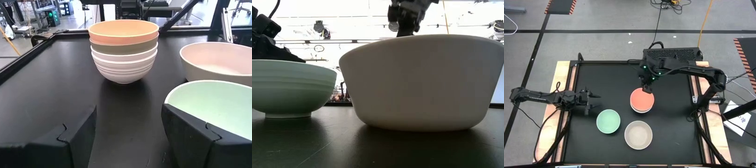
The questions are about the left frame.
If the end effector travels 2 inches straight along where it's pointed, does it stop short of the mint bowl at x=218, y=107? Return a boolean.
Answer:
True
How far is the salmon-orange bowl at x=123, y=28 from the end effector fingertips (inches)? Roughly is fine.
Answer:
Around 13 inches, I'd say.
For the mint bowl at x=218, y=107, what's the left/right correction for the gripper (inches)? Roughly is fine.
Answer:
Roughly 6 inches to the right.
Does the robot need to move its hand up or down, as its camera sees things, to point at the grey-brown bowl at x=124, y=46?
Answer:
Go up.
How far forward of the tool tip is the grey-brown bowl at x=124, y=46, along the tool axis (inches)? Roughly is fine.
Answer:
The grey-brown bowl at x=124, y=46 is 7 inches ahead.
